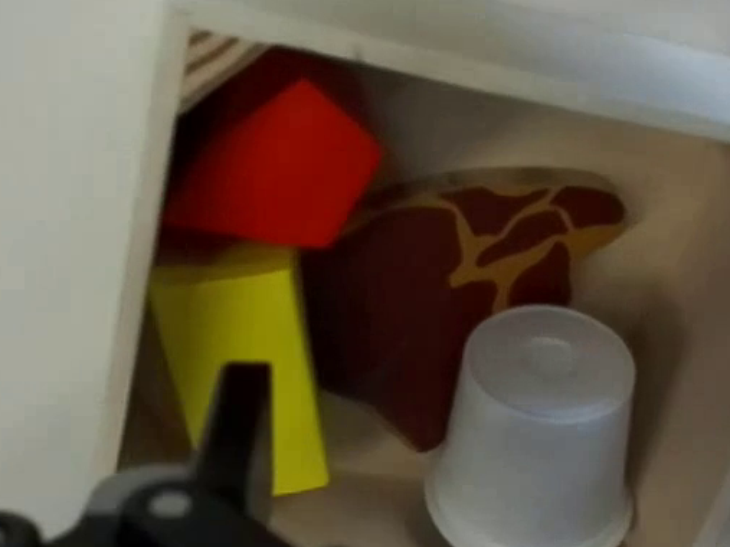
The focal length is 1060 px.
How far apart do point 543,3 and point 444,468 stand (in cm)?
10.8

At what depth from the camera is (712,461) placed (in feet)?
0.740

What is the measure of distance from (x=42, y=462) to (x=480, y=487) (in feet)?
0.384

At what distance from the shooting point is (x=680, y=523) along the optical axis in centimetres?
23.3

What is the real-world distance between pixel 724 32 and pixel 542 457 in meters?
0.106

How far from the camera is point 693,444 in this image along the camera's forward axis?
0.234 m

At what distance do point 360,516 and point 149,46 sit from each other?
0.123m

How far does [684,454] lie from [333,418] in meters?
0.086

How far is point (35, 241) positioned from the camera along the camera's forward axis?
0.248 meters

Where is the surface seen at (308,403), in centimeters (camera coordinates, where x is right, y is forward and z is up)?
(-1.2, 23.0, -2.8)

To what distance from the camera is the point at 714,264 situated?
0.785 feet

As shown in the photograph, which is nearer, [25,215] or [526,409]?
[526,409]

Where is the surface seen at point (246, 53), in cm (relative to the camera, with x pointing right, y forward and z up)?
(-1.9, 17.1, 3.6)

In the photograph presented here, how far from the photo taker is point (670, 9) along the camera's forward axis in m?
0.239

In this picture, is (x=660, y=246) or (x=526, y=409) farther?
(x=660, y=246)

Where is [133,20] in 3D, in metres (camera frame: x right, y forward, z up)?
(-0.050, 0.228, 0.054)

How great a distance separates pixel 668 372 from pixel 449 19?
10.2cm

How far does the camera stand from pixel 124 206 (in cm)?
24.6

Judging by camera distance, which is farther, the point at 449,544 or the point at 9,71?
the point at 449,544

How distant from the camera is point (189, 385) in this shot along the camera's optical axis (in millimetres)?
226

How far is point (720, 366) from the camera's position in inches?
8.99
